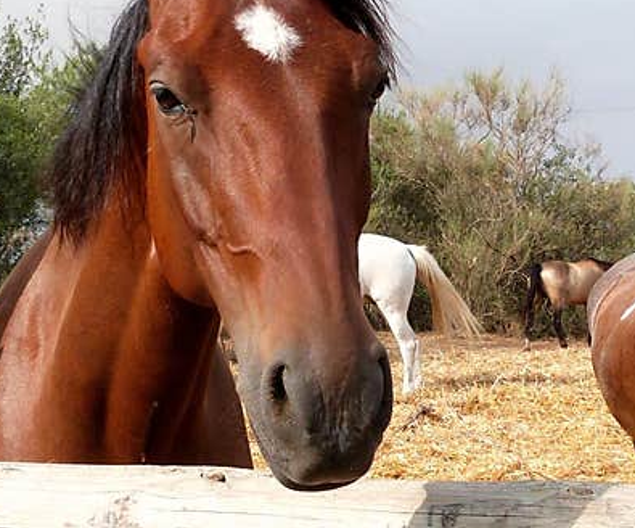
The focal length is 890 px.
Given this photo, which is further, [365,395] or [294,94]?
[294,94]

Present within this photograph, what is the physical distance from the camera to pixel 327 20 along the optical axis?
1.50 m

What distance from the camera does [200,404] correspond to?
2.08m

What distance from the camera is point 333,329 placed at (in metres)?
1.20

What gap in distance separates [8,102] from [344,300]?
16400 millimetres

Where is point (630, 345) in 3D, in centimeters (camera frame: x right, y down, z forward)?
(178, 46, 501)

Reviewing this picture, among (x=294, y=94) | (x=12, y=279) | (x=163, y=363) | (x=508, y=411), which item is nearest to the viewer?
(x=294, y=94)

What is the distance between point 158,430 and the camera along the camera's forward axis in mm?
1874

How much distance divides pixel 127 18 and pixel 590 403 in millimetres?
9625

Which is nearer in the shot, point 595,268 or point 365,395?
point 365,395

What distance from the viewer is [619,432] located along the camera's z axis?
8.84 meters

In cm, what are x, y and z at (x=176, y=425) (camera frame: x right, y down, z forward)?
(-30, 35, 191)

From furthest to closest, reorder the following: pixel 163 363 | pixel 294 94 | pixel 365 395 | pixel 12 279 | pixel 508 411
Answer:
pixel 508 411 → pixel 12 279 → pixel 163 363 → pixel 294 94 → pixel 365 395

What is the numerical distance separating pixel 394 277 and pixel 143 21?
1099cm

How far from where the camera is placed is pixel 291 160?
136cm

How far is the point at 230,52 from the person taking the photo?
1.45 m

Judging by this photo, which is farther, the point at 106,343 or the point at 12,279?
the point at 12,279

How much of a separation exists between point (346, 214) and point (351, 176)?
10 cm

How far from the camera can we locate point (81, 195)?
1.89m

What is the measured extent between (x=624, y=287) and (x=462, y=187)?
53.0 feet

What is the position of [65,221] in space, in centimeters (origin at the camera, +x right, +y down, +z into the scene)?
(-54, -9, 194)

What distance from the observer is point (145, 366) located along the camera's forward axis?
1.81 metres

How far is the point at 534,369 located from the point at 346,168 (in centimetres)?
1260
